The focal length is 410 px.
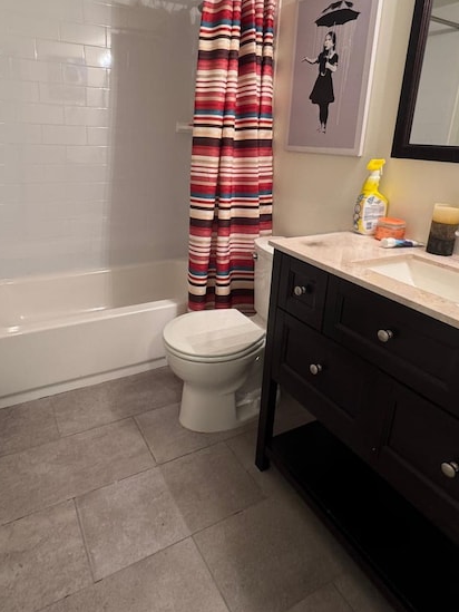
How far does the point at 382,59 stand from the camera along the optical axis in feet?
5.03

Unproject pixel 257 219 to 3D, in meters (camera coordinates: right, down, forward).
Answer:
(0.15, -0.47, 2.17)

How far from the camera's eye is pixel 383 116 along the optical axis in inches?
62.1

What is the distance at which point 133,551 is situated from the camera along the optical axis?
1.39 m

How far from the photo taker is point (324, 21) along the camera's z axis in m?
1.71

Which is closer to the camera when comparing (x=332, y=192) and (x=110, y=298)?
(x=332, y=192)

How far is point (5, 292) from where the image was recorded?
7.96 feet

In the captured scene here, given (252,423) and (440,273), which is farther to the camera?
(252,423)

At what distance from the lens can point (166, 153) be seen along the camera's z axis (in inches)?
106

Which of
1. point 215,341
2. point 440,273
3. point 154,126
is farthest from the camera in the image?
point 154,126

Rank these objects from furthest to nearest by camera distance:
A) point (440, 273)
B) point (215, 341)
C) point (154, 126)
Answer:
point (154, 126) > point (215, 341) > point (440, 273)

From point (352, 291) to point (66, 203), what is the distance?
79.4 inches

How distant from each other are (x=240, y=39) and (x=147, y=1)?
0.86 metres

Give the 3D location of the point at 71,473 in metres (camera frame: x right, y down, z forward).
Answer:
(-0.61, 0.64, 1.66)

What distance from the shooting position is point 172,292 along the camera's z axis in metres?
2.96

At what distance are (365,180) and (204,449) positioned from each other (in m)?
1.32

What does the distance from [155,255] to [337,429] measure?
1.99m

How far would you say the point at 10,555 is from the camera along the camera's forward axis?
53.3 inches

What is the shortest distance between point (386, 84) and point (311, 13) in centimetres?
57

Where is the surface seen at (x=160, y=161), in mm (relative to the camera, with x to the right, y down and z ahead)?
(-464, -989, 2701)

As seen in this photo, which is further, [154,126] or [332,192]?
[154,126]

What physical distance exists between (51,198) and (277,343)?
1.78 metres

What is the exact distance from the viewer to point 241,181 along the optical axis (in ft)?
6.90
